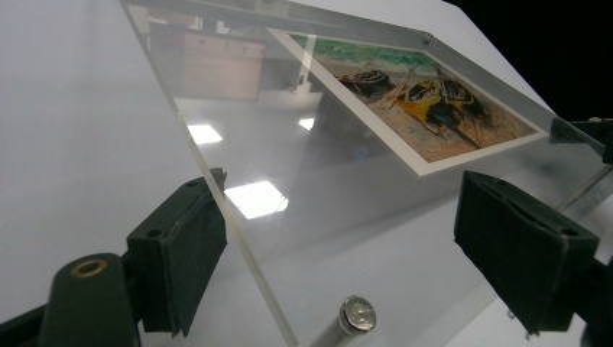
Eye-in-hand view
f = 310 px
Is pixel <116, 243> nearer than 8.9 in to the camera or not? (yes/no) Yes.
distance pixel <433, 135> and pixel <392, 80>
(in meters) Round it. Approximately 0.06 m.
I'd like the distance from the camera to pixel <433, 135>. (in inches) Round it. Approximately 6 in.
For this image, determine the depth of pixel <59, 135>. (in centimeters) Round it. Approximately 12 cm.
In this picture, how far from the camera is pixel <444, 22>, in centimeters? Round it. Approximately 46 cm.
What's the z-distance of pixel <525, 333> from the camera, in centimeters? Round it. Approximately 19 cm.
